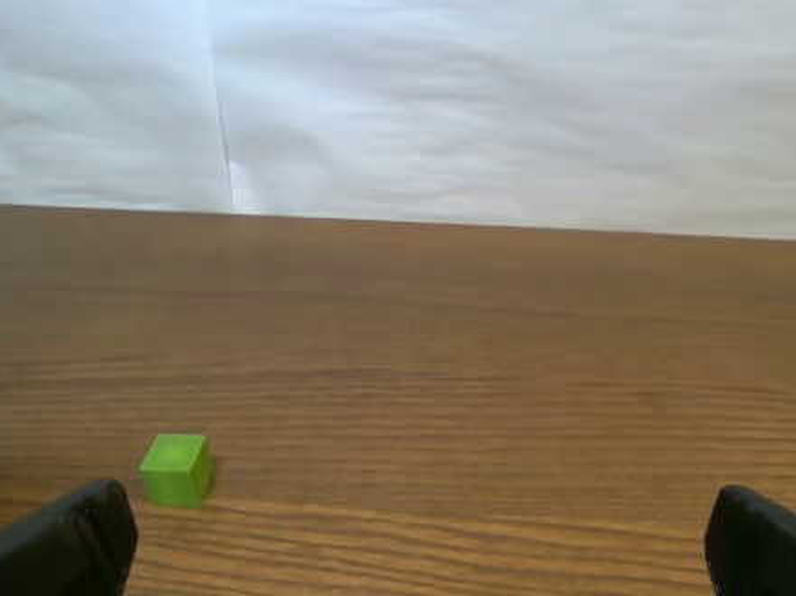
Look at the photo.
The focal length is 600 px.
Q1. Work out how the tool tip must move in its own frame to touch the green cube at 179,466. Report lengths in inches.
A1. left 4.8, then down 5.0, then forward 6.1

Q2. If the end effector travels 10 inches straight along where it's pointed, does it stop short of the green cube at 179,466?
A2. nope

